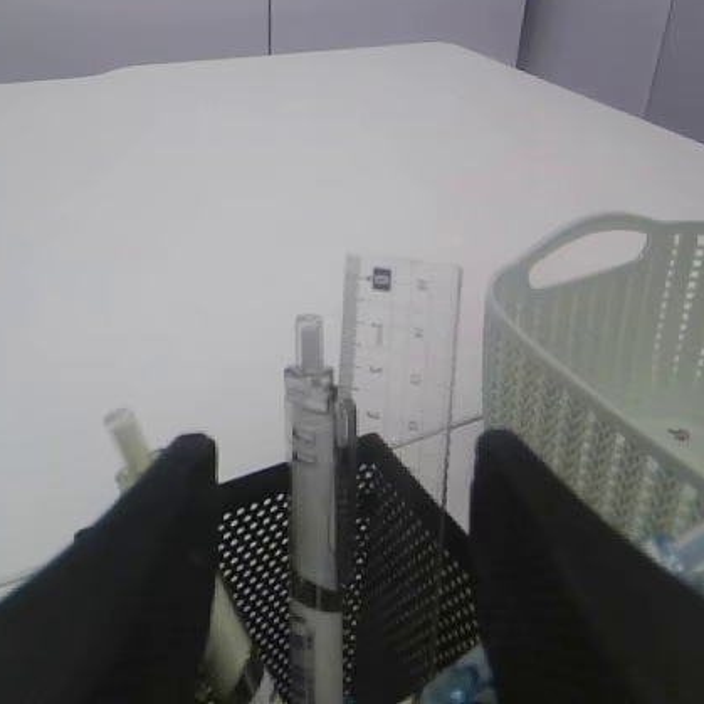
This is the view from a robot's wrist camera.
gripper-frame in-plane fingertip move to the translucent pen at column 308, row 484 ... Left 0.3 inches, then down 1.3 inches.
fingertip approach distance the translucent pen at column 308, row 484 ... 1.8 inches.
